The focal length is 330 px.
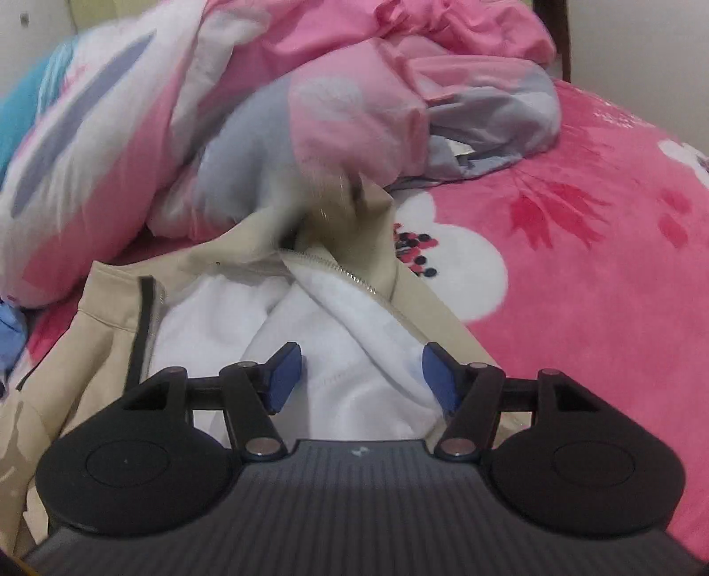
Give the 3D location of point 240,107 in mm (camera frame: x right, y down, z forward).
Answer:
(-111, -156, 263)

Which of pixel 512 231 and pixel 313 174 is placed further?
pixel 512 231

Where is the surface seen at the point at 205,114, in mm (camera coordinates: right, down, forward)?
(-140, -147, 250)

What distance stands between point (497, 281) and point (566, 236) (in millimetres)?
91

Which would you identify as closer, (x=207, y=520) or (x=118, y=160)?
(x=207, y=520)

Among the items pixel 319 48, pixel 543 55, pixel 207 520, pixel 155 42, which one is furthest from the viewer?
pixel 543 55

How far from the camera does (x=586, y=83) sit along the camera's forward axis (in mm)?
1102

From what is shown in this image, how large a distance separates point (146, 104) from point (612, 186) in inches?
18.85

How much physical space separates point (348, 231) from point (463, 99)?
176mm

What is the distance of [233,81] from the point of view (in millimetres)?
255

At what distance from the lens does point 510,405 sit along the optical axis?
80 millimetres

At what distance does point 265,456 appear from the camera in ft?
0.179

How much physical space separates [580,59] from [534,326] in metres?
1.667

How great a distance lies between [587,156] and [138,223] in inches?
20.51

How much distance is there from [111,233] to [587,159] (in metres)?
0.538

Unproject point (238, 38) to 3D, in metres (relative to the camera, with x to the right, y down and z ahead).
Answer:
(-0.116, -0.227, 0.238)

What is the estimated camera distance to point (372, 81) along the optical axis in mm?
220

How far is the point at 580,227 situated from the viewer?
0.260 metres

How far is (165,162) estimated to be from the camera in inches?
9.60

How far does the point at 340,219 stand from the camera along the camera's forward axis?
22.9 cm

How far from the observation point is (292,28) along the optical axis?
281 mm

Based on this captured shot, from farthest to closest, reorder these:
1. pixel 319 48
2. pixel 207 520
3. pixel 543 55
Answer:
pixel 543 55, pixel 319 48, pixel 207 520

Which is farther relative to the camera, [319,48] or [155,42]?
[319,48]
